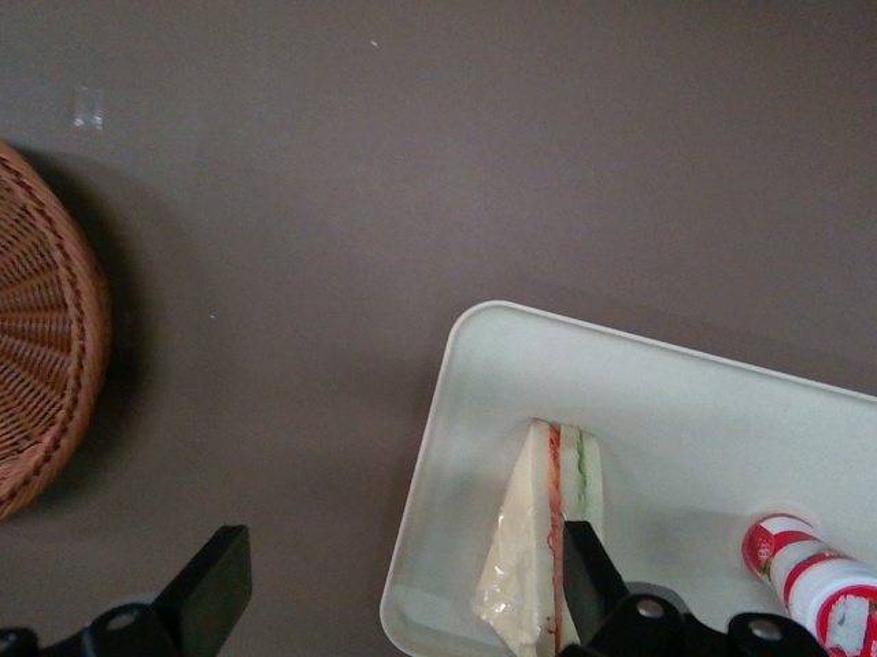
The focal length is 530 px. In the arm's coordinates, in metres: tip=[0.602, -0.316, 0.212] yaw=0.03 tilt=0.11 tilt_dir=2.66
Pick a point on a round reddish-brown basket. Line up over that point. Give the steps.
Round reddish-brown basket: pixel (47, 372)
Going straight down, the gripper lands at: (452, 378)
Offset right in the picture ≈ -0.296 m
Offset up in the picture ≈ 0.004 m
Picture right, in the arm's axes = (cos(yaw), sin(yaw)) = (cos(0.03), sin(0.03)) = (1.000, 0.030)
Picture up, in the arm's axes = (-sin(yaw), cos(yaw)) = (-0.030, 1.000)
Move = offset right × picture right + offset up × picture up = -0.296 × (1.000, 0.030) + 0.004 × (-0.030, 1.000) = (-0.296, -0.005) m
Target = tip + move = (0.602, -0.316) + (-0.296, -0.005) = (0.306, -0.321) m
Distance to move = √((-0.296)² + (-0.005)²) = 0.296 m
Lined up before the move (within 0.02 m)? 0.296 ≥ 0.02, so no
